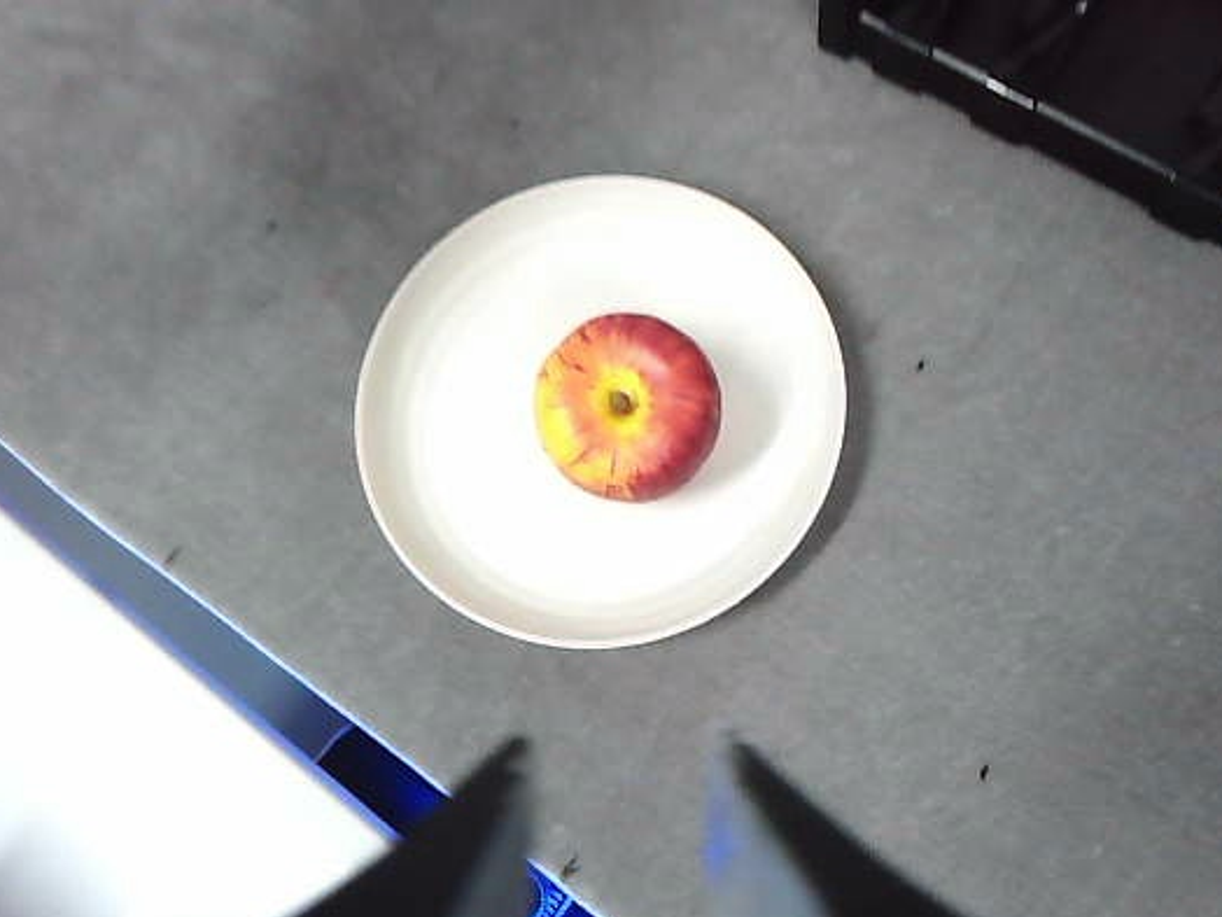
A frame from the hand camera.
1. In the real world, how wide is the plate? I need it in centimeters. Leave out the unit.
20.1
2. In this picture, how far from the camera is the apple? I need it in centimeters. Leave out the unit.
38.5
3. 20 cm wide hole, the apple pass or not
Yes.
